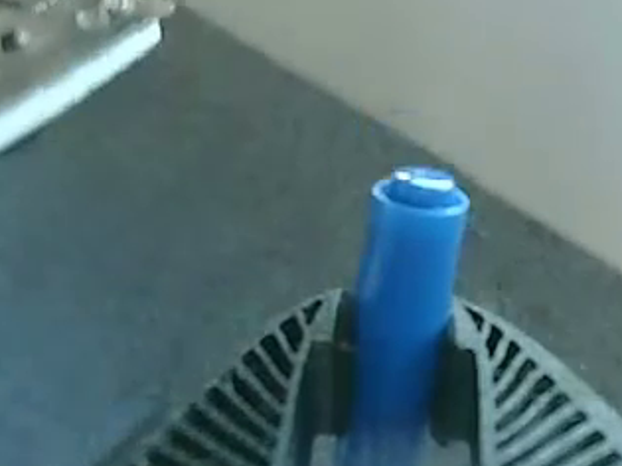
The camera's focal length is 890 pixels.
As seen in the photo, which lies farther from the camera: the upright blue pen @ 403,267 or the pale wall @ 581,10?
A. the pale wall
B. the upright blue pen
A
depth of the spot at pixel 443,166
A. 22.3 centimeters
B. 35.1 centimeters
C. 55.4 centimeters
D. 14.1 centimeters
C
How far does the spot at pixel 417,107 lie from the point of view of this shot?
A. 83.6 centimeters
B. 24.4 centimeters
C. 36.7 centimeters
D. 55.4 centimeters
D
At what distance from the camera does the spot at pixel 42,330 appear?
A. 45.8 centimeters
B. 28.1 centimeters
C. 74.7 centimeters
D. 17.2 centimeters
A
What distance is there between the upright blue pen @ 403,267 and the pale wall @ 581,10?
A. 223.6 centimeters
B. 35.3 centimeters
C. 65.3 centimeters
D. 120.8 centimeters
B
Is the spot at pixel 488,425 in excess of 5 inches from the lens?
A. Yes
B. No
B
